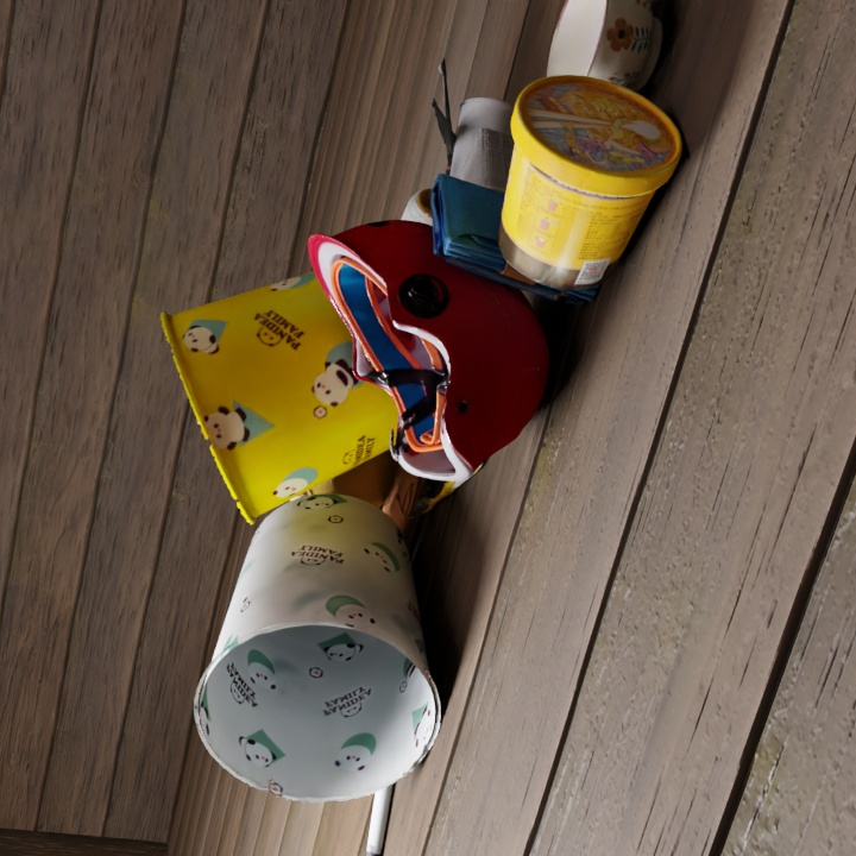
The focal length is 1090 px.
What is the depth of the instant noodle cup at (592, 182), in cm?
78.5
